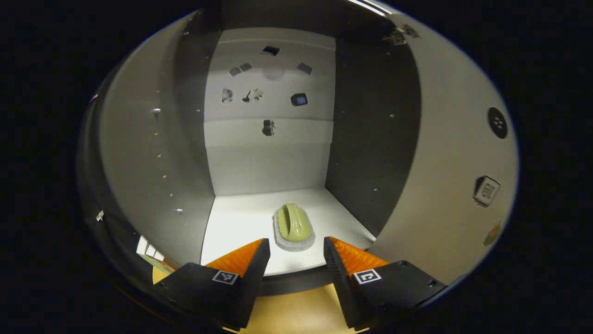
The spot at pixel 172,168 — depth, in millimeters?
174 mm

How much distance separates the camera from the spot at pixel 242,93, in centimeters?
32.5 cm

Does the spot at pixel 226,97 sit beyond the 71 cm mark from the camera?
no

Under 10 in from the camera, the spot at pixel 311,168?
no

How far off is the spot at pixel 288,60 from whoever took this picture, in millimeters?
316 mm

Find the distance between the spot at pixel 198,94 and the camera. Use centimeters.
25.5 cm

